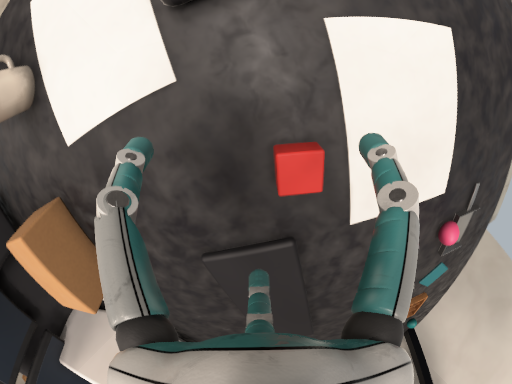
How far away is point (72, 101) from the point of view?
0.17 meters

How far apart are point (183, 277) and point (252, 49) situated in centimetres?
37.9

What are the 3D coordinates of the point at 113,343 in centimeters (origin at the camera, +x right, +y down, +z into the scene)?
(-37.4, 39.8, 34.1)

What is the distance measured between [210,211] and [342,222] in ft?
0.62

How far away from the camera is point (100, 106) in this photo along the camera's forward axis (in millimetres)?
182

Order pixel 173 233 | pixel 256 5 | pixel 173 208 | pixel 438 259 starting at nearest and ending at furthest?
pixel 256 5 < pixel 173 208 < pixel 173 233 < pixel 438 259

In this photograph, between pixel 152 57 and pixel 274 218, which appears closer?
pixel 152 57

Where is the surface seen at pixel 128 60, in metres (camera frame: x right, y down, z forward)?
(-0.137, -0.141, 0.159)

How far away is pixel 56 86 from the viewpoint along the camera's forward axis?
0.16m

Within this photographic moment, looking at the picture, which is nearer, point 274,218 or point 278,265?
point 274,218

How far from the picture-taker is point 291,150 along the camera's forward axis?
0.651 feet

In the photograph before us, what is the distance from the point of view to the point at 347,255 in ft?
1.06

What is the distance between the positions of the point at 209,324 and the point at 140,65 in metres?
0.60

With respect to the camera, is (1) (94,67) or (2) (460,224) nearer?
(1) (94,67)

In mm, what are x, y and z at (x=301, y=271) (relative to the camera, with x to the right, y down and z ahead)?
(76, 132, 318)

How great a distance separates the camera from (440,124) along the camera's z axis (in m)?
0.19

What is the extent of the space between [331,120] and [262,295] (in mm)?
185

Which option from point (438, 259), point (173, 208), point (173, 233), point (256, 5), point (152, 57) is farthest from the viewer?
point (438, 259)

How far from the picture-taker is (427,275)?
0.40 m

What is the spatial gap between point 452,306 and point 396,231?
165.5 centimetres

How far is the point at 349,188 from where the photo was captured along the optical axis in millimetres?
250

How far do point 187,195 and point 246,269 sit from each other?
0.15m

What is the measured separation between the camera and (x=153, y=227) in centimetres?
28.4
